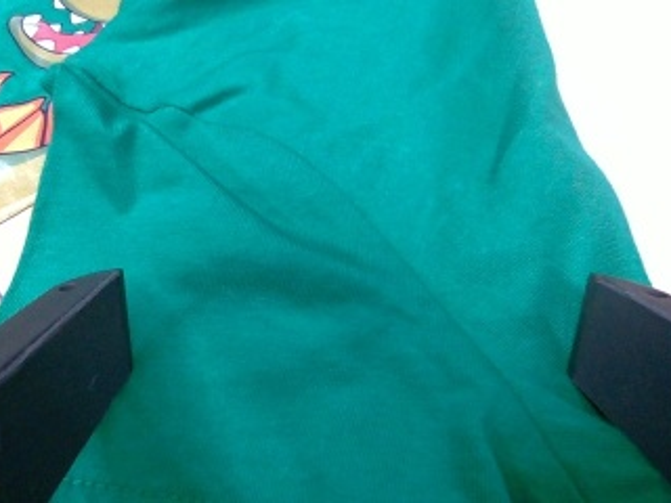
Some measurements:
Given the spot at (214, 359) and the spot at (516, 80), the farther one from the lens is the spot at (516, 80).
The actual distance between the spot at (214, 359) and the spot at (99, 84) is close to 0.08 m.
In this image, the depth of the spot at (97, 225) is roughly 0.09 m.
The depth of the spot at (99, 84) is 0.11 m.
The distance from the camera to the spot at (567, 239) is 0.09 m.
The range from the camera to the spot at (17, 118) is 0.11 m.
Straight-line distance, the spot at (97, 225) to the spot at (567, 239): 0.09 m.
